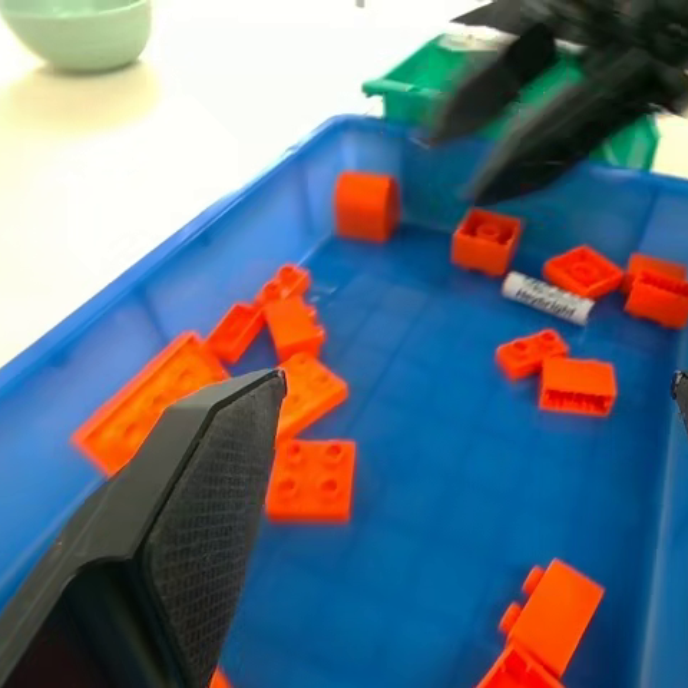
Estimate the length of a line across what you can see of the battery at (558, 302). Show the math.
Real size ≈ 4.5 cm
Edges: (503, 281), (588, 314)
Size in pixels = sqrt((588 - 503)^2 + (314 - 281)^2) = 91 px
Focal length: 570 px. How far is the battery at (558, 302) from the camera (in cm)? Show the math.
Distance = focal length * real size / size in pixels = 570 * 4.5 / 91 = 28.2 cm
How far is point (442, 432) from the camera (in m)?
0.234
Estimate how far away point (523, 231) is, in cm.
31.8
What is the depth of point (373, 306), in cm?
28.8
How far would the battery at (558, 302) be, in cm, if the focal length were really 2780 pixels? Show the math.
Distance = focal length * real size / size in pixels = 2780 * 4.5 / 91 = 137.5 cm
